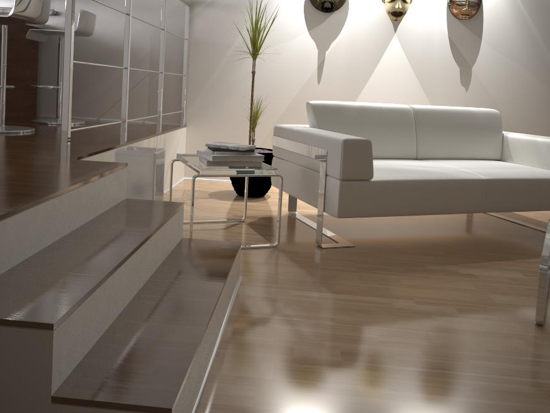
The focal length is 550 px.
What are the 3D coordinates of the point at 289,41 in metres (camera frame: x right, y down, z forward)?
(0.12, -1.34, 4.36)

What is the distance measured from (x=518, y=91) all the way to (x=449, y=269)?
2361 millimetres

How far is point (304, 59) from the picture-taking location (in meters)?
4.38

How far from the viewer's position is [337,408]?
149cm

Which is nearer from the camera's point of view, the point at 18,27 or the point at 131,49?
the point at 18,27

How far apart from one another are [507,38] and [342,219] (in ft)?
6.98

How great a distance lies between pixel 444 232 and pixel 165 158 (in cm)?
196

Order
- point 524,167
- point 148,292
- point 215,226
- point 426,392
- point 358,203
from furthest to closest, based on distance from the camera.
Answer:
point 524,167 → point 215,226 → point 358,203 → point 148,292 → point 426,392

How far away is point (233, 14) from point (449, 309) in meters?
3.07

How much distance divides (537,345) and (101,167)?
168 centimetres

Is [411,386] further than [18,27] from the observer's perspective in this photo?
No

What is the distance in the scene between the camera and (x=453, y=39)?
429 centimetres

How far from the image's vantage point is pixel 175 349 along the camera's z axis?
1.41 m

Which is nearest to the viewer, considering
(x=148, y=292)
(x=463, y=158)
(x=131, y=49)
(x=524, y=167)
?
(x=148, y=292)

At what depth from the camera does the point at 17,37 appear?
4.07m

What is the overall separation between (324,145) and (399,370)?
134 cm

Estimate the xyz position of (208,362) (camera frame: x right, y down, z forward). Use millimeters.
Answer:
(-190, 434, 1635)

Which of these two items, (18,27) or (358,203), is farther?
(18,27)

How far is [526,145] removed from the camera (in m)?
3.60

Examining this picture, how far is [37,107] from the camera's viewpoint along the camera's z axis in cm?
459

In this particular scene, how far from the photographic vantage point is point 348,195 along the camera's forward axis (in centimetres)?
270

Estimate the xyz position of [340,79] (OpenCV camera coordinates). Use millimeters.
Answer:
(537, -1029, 4405)

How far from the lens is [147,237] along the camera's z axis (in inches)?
70.6
